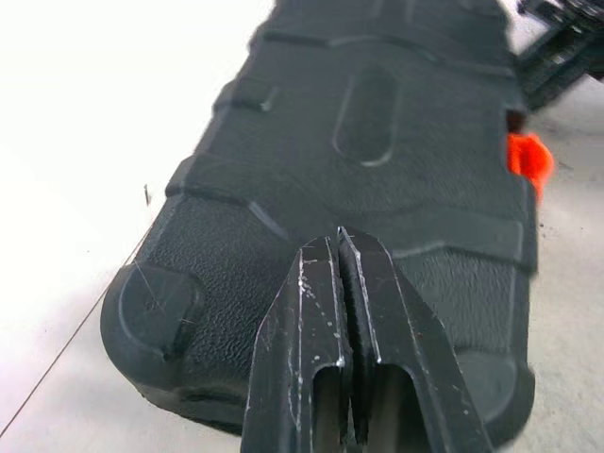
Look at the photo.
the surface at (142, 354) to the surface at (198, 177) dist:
6 cm
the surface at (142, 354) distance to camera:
9 cm
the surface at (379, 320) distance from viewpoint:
6 cm
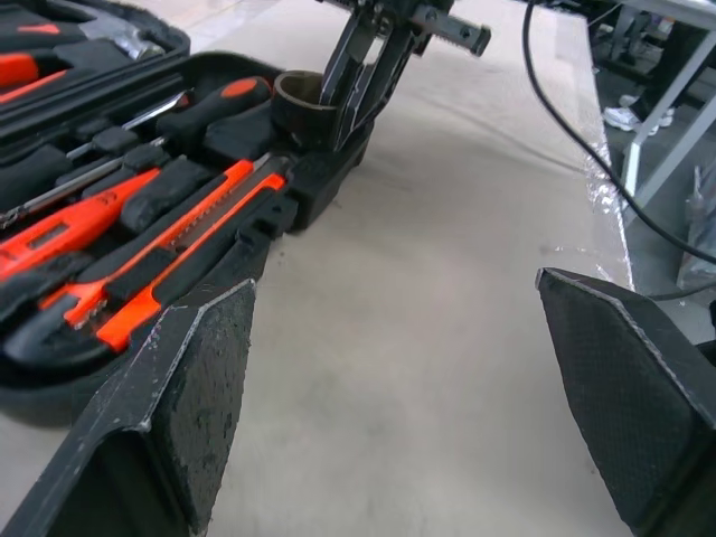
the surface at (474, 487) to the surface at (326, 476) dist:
5 cm
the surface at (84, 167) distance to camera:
21 cm
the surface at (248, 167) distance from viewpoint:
23 cm
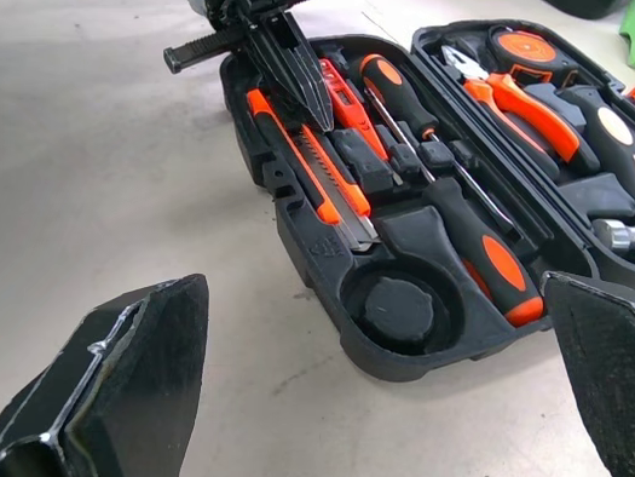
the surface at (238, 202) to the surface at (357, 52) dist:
16 cm
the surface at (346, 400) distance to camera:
21 cm
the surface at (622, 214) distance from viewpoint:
28 cm
